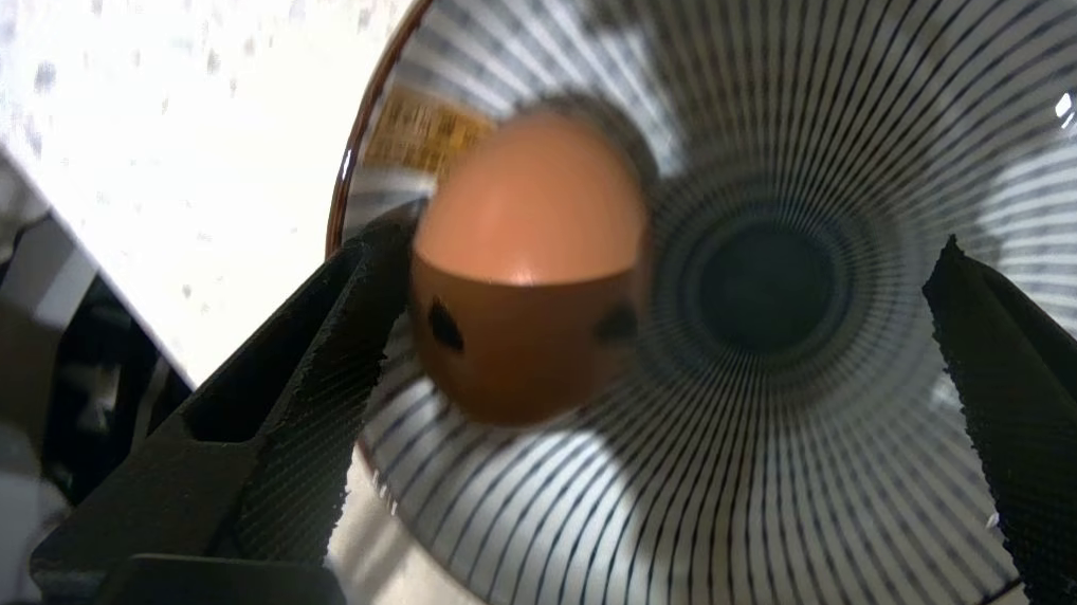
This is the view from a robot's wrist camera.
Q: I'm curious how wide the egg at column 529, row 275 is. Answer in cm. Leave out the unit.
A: 4.1
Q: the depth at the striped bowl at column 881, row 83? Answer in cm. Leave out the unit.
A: 14.3
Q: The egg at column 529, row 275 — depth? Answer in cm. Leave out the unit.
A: 11.0
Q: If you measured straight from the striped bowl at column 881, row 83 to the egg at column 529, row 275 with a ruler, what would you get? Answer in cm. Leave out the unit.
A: 8.8
